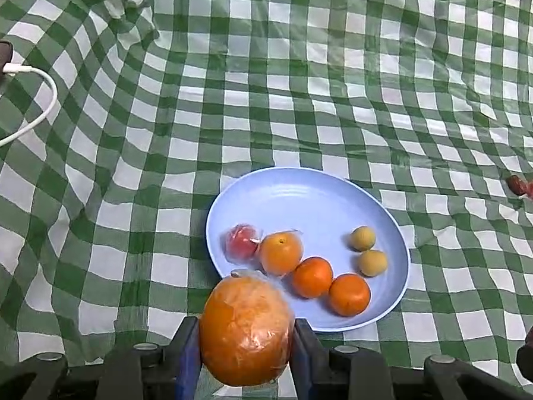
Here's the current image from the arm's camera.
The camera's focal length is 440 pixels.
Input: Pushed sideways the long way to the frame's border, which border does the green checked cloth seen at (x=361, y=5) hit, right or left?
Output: left
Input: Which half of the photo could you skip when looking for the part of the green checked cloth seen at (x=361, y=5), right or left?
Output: left
